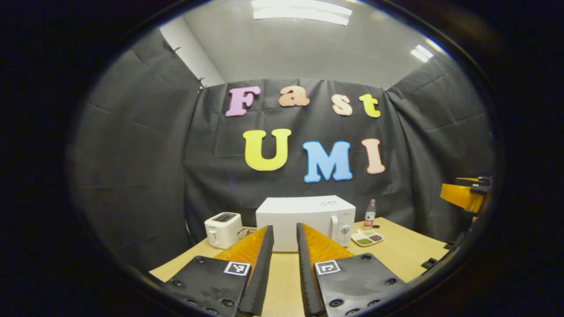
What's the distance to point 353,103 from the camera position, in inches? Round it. about 43 in
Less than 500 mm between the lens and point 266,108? no
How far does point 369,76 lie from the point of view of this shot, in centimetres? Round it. about 167 cm
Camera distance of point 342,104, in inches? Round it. about 42 in
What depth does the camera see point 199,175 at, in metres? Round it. about 0.91 m
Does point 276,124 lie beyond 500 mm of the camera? yes
